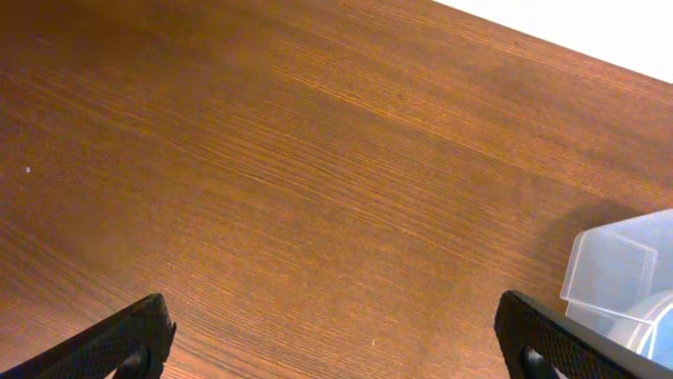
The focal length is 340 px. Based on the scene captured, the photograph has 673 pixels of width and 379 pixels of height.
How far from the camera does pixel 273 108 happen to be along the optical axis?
0.338 metres

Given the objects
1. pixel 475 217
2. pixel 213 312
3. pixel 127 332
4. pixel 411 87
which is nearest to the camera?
pixel 127 332

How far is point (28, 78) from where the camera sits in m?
0.337

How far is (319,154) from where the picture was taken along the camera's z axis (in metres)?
0.330

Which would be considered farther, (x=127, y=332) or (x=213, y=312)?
(x=213, y=312)

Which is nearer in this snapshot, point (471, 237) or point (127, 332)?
point (127, 332)

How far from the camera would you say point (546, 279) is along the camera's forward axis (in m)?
0.312

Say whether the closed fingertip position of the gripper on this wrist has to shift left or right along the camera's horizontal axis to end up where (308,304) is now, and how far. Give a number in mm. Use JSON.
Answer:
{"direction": "left", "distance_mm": 25}

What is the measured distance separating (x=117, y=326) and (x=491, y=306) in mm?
307

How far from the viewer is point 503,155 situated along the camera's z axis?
0.336 metres

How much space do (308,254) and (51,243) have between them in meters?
0.233

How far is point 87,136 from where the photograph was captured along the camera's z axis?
326 millimetres

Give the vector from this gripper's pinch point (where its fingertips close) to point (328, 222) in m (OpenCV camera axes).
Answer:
(-0.008, -0.004, 0.221)

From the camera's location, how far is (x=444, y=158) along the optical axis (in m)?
0.333

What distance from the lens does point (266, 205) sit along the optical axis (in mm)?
318

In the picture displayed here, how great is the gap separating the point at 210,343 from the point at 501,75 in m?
0.381

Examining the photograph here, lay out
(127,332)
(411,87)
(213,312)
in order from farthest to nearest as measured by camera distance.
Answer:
(411,87) > (213,312) > (127,332)

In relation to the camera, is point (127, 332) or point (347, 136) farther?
point (347, 136)

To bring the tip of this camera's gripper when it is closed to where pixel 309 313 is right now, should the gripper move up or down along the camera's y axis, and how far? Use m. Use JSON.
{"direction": "down", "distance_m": 0.074}

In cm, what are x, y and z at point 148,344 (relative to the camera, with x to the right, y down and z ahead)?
(-4.7, 3.8, 8.4)

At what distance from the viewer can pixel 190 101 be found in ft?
1.106

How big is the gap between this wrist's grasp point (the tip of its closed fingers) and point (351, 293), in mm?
217

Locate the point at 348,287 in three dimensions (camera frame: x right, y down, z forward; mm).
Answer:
(9, 87, 305)

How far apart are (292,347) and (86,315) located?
0.182m

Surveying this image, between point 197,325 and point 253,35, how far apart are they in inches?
11.32

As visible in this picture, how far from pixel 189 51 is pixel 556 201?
39.6 cm

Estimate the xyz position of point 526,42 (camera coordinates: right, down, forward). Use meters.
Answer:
(0.201, -0.158, 0.363)
